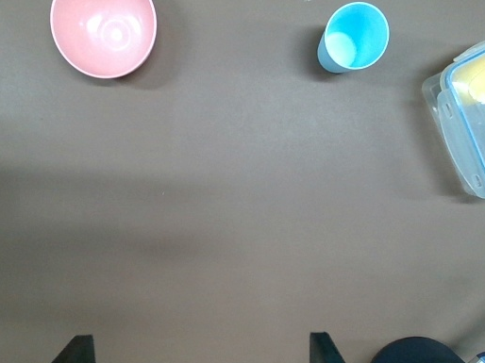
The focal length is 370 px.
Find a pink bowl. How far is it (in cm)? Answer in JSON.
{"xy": [103, 17], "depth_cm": 49.0}
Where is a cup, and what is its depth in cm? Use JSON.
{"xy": [354, 41], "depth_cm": 50.3}
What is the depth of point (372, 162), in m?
0.541
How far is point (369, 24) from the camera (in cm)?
45.9
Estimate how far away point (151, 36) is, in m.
0.467
